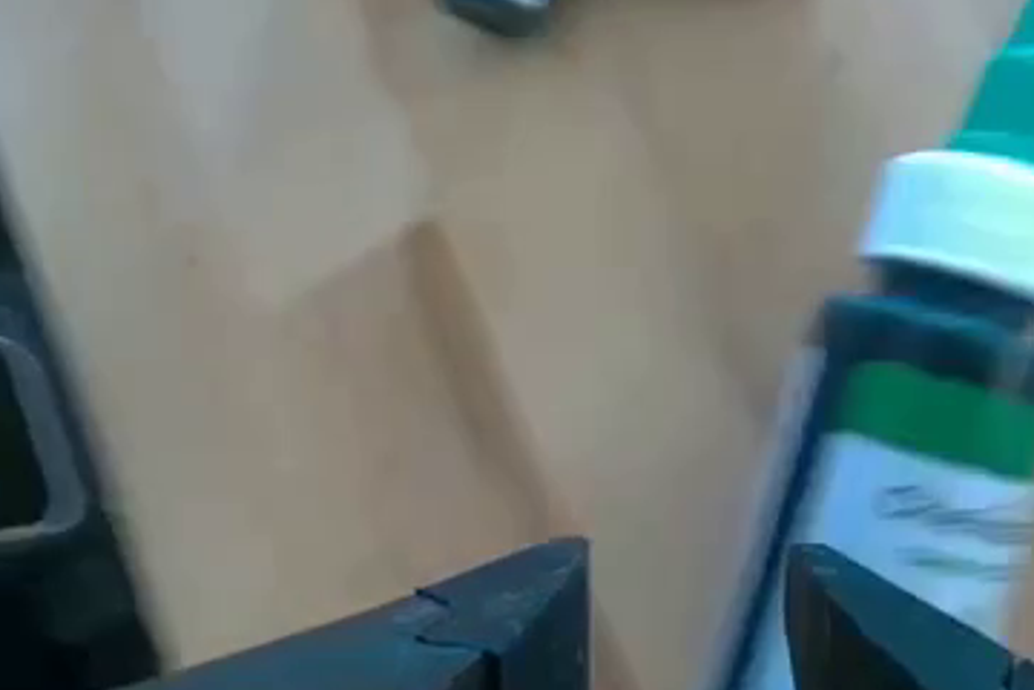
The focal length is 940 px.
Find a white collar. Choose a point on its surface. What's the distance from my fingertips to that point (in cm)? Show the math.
Where the fingertips would meet: at (702, 576), depth ≈ 10.9 cm
White collar: at (986, 222), depth ≈ 11.2 cm
Forward = object depth - fingertip depth = 11.2 - 10.9 = 0.3 cm
Right of the fingertips ≈ 3.5 cm
Down from the fingertips ≈ -4.2 cm
Straight-line distance = √(forward² + right² + down²) = √(0.3² + 3.5² + (-4.2)²) = 5.5 cm
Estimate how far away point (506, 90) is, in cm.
16.6
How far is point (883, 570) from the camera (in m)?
0.12
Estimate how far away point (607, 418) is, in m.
0.16
